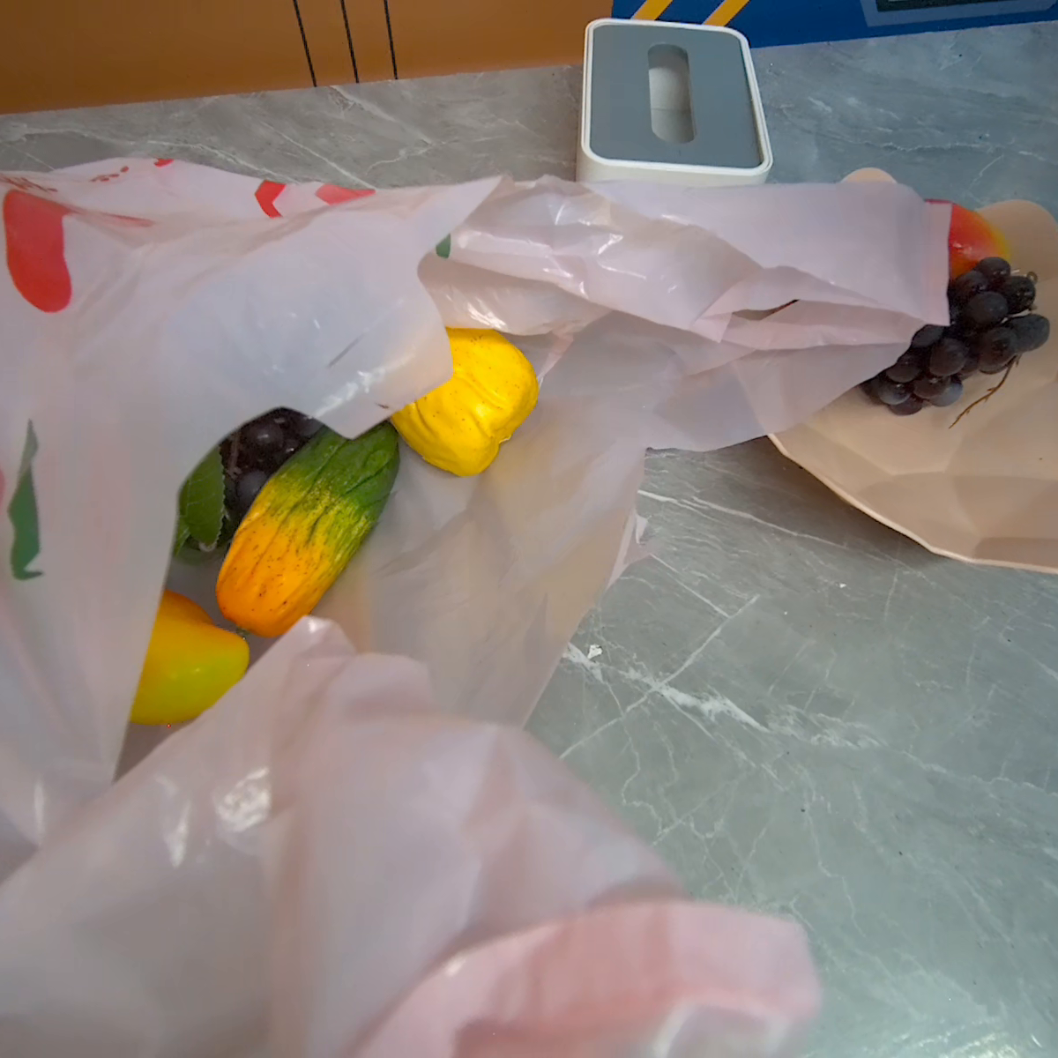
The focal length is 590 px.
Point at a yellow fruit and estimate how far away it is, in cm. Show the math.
Position in the image: (465, 405)
Edges: (429, 464), (509, 341)
Span in pixels = sqrt((509 - 429)^2 + (464 - 341)^2) = 147 px
Physical span: about 7.0 cm
Distance = focal length * physical span / span in pixels = 590 * 7.0 / 147 = 28.1 cm
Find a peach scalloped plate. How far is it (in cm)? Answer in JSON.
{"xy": [1036, 485], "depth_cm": 32.7}
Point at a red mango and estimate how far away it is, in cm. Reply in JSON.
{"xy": [975, 237], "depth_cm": 33.5}
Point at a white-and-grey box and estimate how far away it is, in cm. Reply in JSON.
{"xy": [675, 97], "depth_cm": 41.5}
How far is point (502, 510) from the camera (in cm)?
31.8
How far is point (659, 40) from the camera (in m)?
0.446
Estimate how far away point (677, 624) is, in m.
0.297
